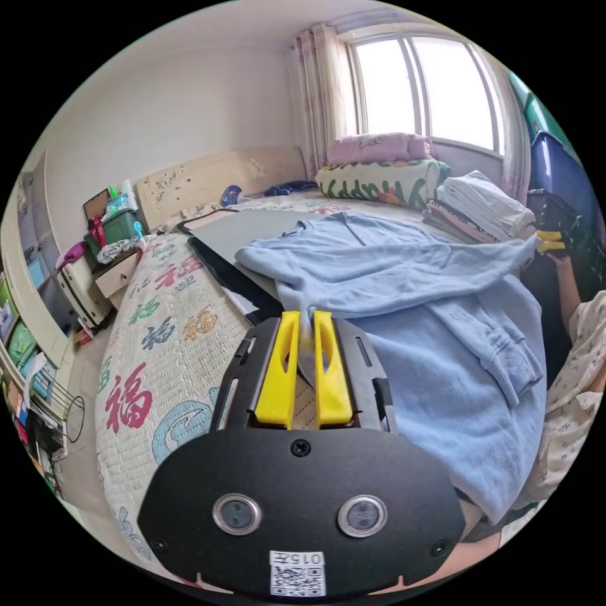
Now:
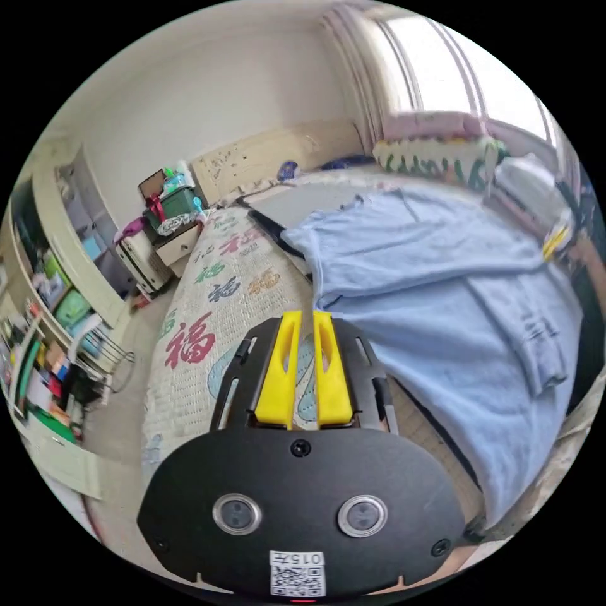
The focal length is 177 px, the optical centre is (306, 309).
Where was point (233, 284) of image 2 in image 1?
[168, 327]
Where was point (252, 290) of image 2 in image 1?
[187, 334]
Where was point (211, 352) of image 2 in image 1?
[151, 415]
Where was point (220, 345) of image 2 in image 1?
[159, 406]
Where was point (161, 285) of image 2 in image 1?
[101, 319]
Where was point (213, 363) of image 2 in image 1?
[154, 428]
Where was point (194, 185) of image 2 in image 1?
[137, 208]
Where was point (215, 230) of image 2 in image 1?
[153, 259]
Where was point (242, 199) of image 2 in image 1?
[183, 224]
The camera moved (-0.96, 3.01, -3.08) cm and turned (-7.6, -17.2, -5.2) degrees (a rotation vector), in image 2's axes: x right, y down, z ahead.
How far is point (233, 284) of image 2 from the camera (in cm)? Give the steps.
In image 1: (168, 327)
Lens distortion: too large to triangulate
Estimated depth ≈ 39.3 cm
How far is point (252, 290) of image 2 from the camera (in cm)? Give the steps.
In image 1: (187, 334)
Lens distortion: too large to triangulate
Estimated depth ≈ 35.1 cm
